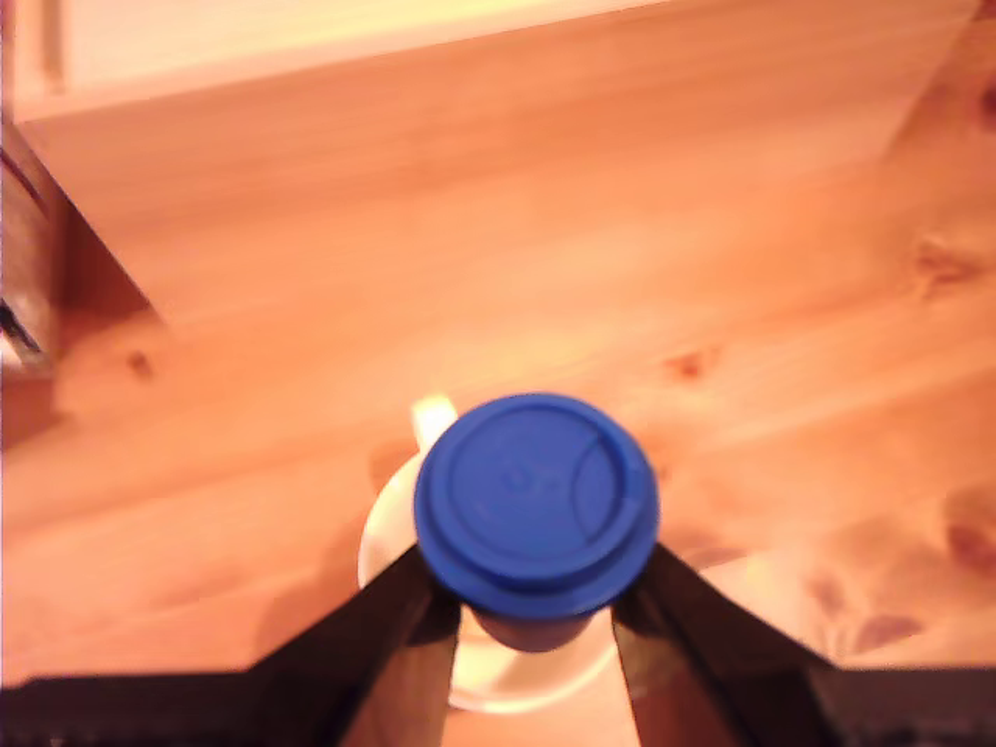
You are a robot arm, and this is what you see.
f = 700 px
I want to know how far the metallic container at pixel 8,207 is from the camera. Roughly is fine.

roughly 294 mm

